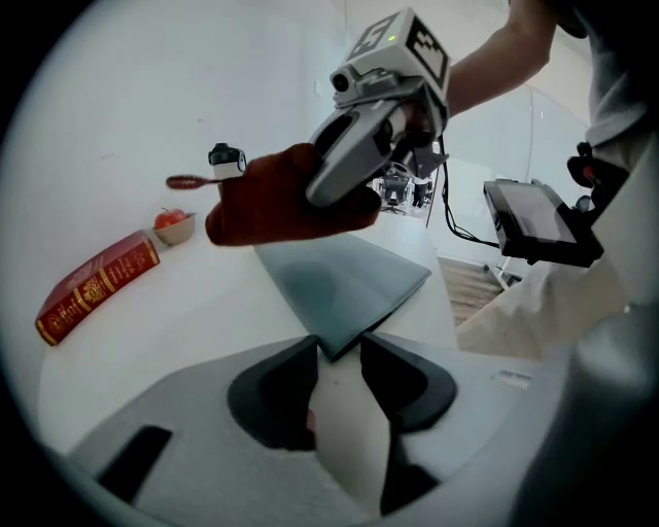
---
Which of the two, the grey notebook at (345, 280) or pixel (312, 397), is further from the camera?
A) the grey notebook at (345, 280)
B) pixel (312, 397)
A
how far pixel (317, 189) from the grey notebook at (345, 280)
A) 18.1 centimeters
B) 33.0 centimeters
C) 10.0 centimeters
C
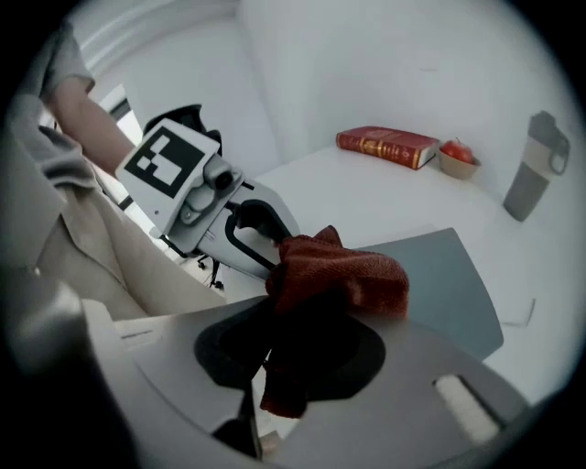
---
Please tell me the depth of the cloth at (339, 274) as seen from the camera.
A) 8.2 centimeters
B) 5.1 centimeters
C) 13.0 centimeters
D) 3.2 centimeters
A
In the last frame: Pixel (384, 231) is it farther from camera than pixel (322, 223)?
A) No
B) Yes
A
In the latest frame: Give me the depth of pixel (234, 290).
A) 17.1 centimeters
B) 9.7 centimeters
A
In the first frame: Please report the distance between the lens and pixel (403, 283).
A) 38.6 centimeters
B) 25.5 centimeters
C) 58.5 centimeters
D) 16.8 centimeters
D
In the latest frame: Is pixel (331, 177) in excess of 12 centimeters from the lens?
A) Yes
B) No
A
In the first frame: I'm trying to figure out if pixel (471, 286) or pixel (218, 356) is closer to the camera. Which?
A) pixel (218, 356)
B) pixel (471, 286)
A
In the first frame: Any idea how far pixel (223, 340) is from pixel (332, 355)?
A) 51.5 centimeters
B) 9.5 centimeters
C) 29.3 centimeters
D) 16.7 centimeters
B
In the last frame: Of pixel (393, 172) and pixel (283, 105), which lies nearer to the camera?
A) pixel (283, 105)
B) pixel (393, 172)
B
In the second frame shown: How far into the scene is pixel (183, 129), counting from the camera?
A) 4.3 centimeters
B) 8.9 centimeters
B
